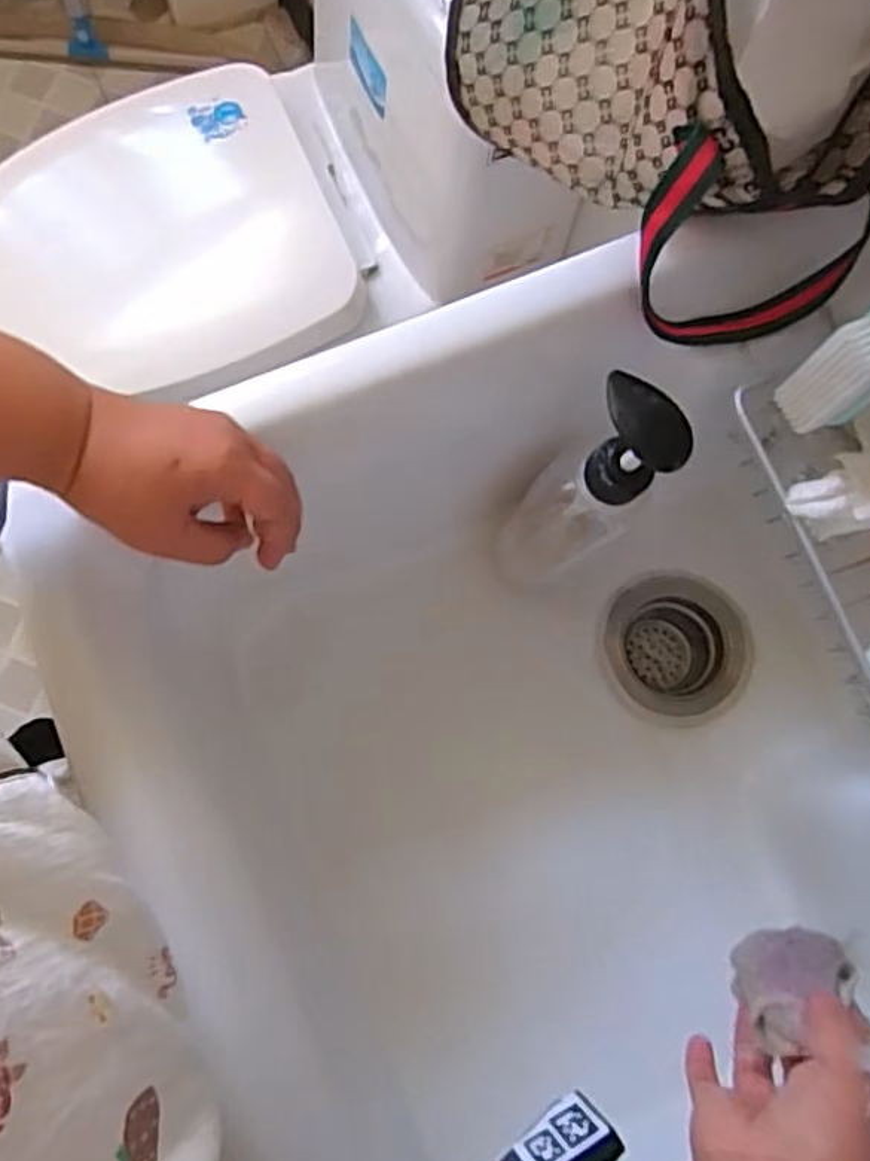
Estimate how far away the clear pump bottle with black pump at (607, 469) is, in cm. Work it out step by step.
Opposite edges: (662, 391), (521, 587)
Actual span ≈ 14.8 cm
Span in pixels = √((662 - 521)² + (587 - 391)²) = 241 px
Focal length ≈ 840 px
Depth = focal length · actual span / span in pixels = 840 · 14.8 / 241 = 51.6 cm
